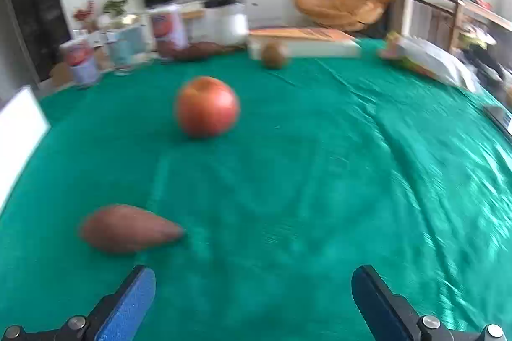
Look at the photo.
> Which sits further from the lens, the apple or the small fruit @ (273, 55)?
the small fruit
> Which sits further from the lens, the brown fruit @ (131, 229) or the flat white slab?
the flat white slab
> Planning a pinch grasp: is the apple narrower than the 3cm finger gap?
no
